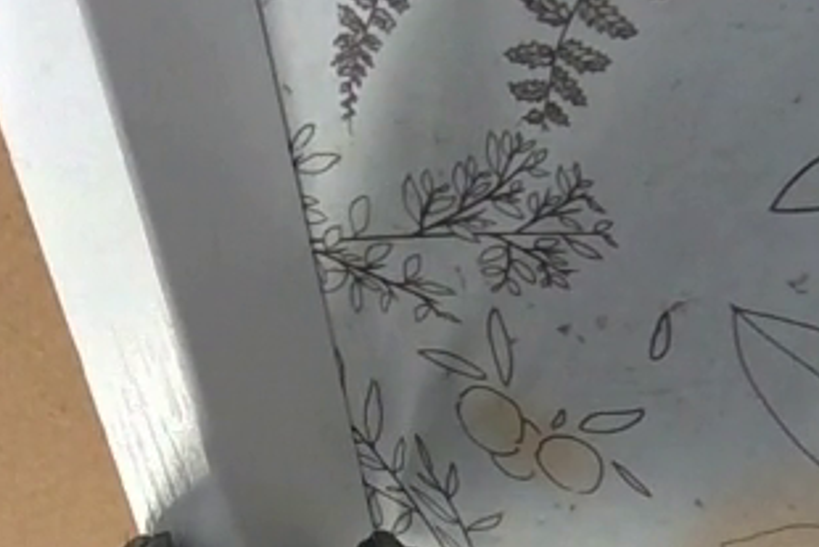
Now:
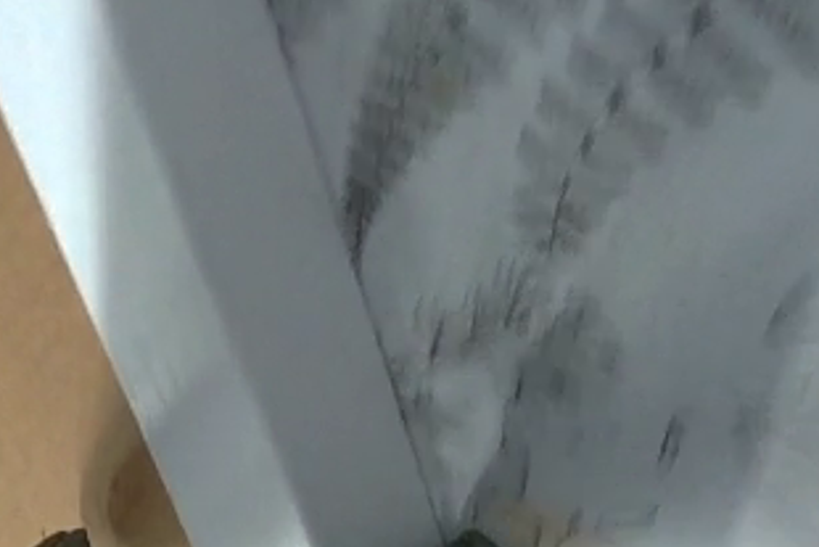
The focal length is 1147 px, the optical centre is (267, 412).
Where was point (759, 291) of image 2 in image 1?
[761, 171]
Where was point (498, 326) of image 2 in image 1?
[487, 204]
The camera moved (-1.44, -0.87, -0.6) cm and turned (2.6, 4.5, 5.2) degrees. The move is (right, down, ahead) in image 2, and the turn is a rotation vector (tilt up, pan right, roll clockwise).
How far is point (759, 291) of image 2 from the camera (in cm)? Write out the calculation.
Match in image 1: (761, 171)
Lens distortion: small
With the camera's turn undone = (761, 171) rotated by (-2.6, -4.5, -5.2) degrees = (633, 193)
Shift in x = 633 - 759 = -126 px
Pixels from centre = 633 - 267 = 366 px
Depth = (focal length * move right - pixels from centre * move ahead) / shift = (1147 * (-1.44) - 366 * (-0.6)) / (-126) = (-1651.68 - (-219.6)) / (-126) = -1432.08 / (-126) = 11.4 cm
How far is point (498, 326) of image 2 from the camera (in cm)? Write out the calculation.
Match in image 1: (487, 204)
Lens distortion: small
With the camera's turn undone = (487, 204) rotated by (-2.6, -4.5, -5.2) degrees = (377, 245)
Shift in x = 377 - 498 = -121 px
Pixels from centre = 377 - 267 = 110 px
Depth = (focal length * move right - pixels from centre * move ahead) / shift = (1147 * (-1.44) - 110 * (-0.6)) / (-121) = (-1651.68 - (-66)) / (-121) = -1585.68 / (-121) = 13.1 cm
